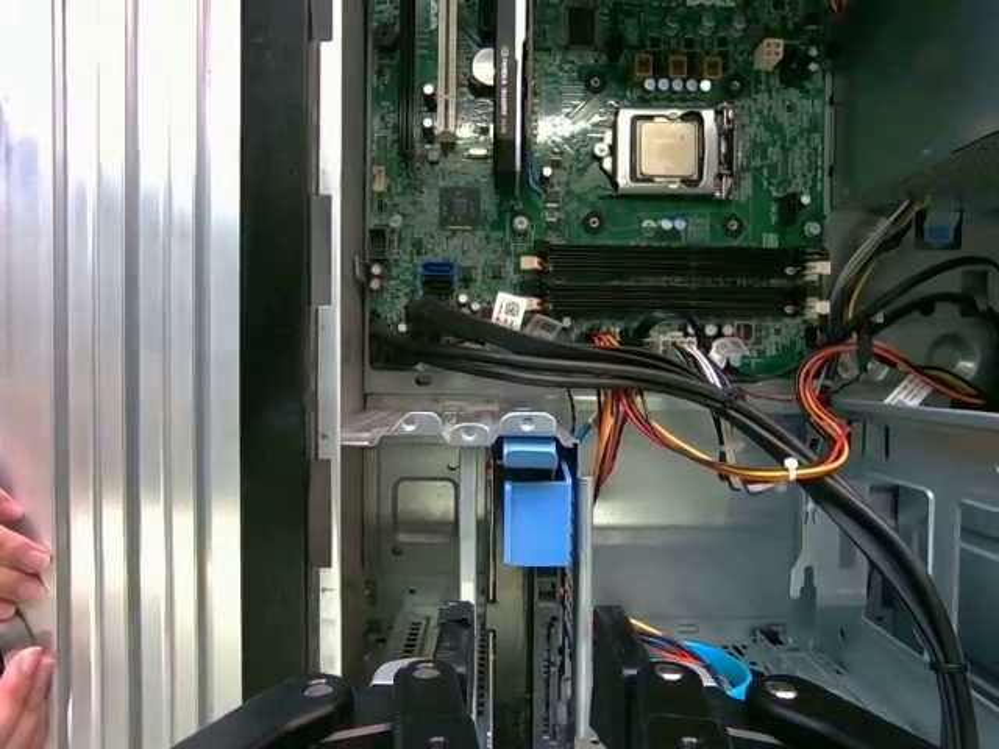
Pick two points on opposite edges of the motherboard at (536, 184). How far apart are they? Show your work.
Physical size ~ 24.2 cm
Opposite edges: (370, 183), (822, 188)
Apparent size = sqrt((822 - 370)**2 + (188 - 183)**2) = 452 px
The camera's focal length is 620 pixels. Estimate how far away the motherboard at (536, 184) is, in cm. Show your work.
Depth = focal length * physical size / apparent size = 620 * 24.2 / 452 = 33.2 cm
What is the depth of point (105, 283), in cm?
34.3
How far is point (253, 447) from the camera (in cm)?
17.1
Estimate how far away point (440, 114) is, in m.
0.313
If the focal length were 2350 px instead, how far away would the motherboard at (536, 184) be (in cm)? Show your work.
Depth = focal length * physical size / apparent size = 2350 * 24.2 / 452 = 125.8 cm
